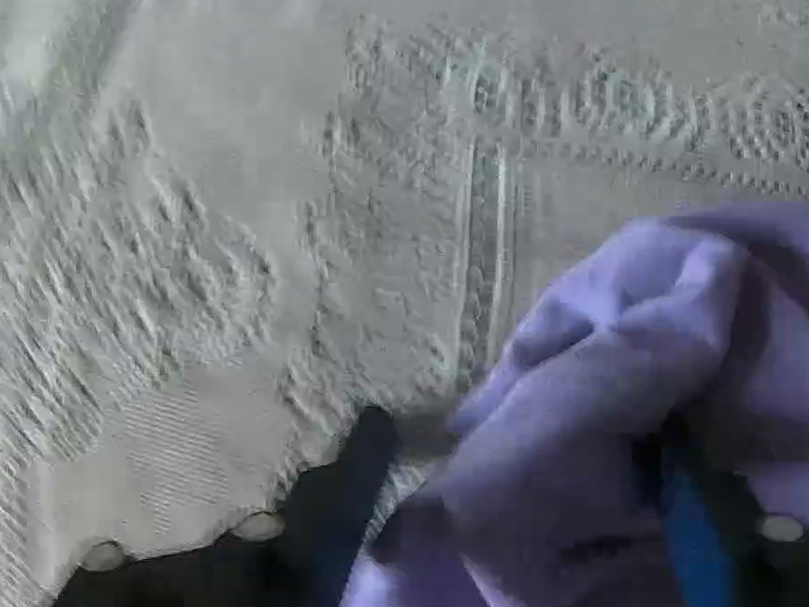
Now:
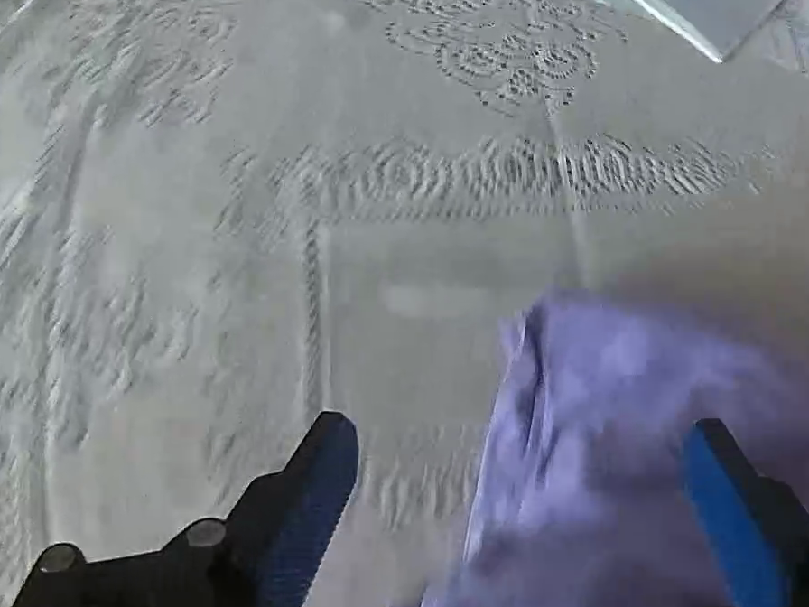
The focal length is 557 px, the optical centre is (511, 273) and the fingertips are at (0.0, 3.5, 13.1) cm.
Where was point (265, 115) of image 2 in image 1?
out of view
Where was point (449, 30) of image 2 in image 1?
out of view
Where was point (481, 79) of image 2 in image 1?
out of view
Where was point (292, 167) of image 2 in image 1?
[460, 56]
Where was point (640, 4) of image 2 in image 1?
out of view
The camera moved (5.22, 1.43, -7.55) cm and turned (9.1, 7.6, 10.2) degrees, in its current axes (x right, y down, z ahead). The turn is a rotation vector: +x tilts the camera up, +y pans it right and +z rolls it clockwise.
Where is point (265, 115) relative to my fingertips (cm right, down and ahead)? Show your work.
Same point in image 1: out of view, so can't triangulate
Depth by eye ≈ 22.6 cm
Right of the camera ≈ -11.0 cm
Down from the camera ≈ -7.1 cm
Offset = (right, down, depth) - fingertips = (-11.0, -7.1, 22.6) - (0.0, 3.5, 13.1) = (-11.0, -10.6, 9.5) cm
Would the fingertips close on that exact spot? no
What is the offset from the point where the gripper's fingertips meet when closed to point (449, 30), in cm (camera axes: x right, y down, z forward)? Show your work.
Same point in image 1: out of view, so can't triangulate
Depth by eye ≈ 26.2 cm
Right of the camera ≈ -3.2 cm
Down from the camera ≈ -12.3 cm
Offset = (right, down, depth) - fingertips = (-3.2, -12.3, 26.2) - (0.0, 3.5, 13.1) = (-3.2, -15.8, 13.1) cm
Would the fingertips close on that exact spot? no
